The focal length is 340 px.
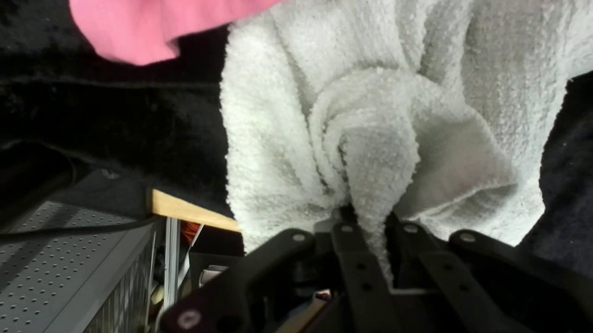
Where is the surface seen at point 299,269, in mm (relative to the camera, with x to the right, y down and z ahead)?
(1, 35, 118)

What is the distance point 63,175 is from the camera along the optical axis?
0.15 metres

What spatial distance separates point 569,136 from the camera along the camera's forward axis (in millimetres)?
172

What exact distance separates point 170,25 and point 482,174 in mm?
132

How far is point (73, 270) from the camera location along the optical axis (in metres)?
0.83

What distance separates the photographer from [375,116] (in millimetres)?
128

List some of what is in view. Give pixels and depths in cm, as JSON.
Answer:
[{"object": "off-white towelling rag", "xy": [361, 116], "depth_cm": 12.9}]

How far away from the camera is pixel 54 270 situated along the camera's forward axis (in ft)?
2.64

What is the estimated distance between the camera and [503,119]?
5.26 inches

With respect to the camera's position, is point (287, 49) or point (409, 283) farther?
point (287, 49)

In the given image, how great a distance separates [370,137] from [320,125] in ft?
0.07

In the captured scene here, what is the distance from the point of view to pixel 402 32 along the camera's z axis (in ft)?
0.43

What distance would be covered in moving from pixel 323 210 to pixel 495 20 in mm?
100

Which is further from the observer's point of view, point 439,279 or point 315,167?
point 315,167

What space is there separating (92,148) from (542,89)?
0.633 feet

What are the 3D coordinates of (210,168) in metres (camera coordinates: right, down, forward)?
(-0.049, 0.000, 0.189)

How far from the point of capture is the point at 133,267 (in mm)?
942

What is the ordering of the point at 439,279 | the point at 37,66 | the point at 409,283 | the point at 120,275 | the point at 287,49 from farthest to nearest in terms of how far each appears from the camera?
the point at 120,275 > the point at 37,66 > the point at 287,49 > the point at 409,283 > the point at 439,279
